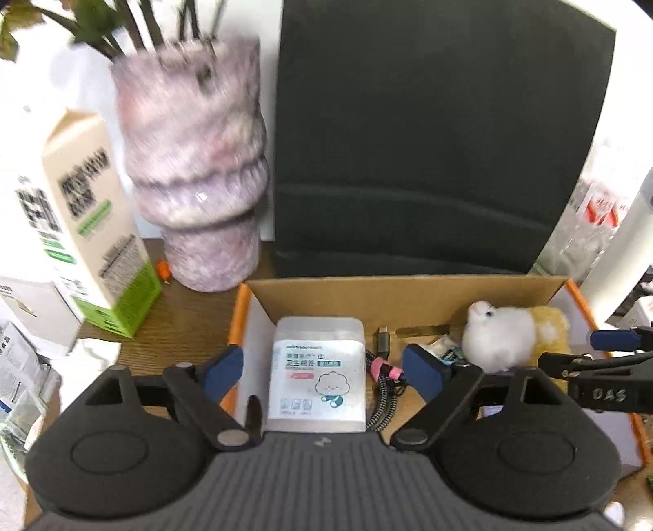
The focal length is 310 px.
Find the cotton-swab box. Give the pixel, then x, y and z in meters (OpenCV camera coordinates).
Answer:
(318, 372), at (-0.004, 0.062, 0.187)

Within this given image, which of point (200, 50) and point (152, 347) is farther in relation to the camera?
point (152, 347)

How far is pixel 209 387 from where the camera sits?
10.2 cm

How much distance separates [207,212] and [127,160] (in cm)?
8.3

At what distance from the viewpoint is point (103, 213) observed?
19.3cm

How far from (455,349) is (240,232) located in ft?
0.726

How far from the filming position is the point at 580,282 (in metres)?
0.295

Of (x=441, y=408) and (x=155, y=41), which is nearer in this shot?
(x=441, y=408)

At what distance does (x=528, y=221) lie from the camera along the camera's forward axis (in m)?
0.222

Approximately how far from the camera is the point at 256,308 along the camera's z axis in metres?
0.223

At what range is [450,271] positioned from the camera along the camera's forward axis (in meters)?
0.266

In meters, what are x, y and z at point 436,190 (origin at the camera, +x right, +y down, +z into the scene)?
(0.086, -0.064, 0.217)

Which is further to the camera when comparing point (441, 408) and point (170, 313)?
point (170, 313)

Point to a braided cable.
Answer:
(383, 392)

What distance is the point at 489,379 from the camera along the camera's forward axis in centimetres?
8.5

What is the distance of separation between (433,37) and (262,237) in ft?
0.897

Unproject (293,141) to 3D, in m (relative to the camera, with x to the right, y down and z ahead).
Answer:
(-0.021, -0.091, 0.195)

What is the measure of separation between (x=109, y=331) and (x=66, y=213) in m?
0.149

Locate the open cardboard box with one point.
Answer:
(391, 294)

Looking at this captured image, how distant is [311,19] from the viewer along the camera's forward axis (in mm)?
138

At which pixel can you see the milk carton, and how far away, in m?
[82,228], 0.173 m
